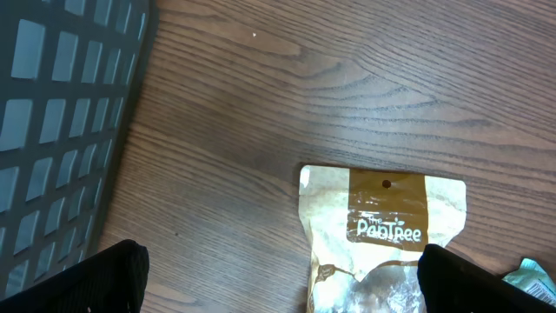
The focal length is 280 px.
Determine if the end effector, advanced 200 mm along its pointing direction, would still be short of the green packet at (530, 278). No.
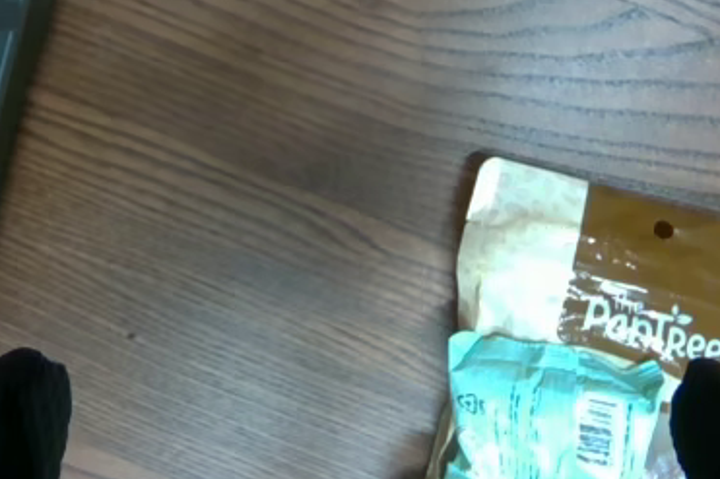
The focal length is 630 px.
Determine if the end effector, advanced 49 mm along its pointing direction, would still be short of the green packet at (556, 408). Yes.
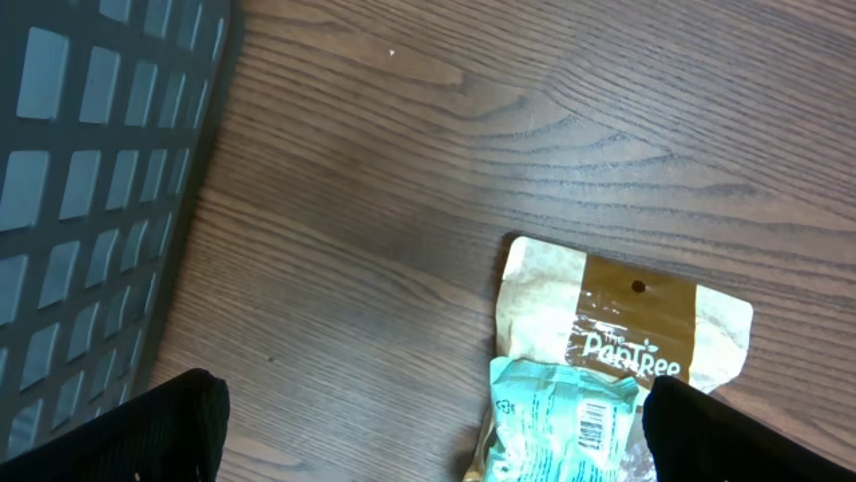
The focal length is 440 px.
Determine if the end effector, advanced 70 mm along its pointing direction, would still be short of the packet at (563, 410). Yes.
